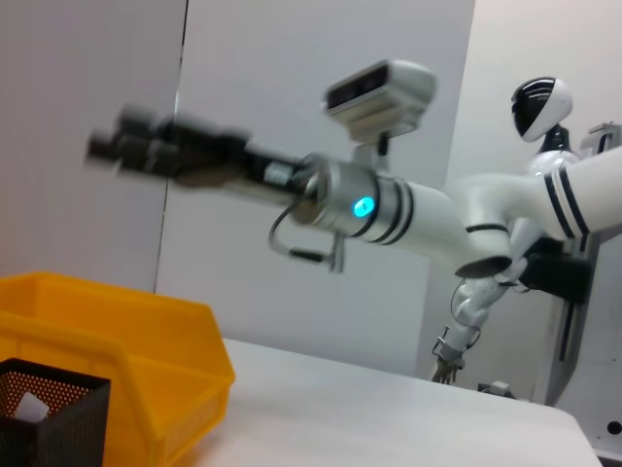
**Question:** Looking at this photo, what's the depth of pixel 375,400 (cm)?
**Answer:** 69.4

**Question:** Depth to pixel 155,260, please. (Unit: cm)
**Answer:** 87.4

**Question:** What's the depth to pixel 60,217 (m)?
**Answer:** 0.644

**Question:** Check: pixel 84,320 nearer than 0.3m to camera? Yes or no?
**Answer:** No

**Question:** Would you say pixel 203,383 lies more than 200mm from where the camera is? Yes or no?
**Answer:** Yes

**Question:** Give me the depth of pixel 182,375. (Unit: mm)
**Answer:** 538

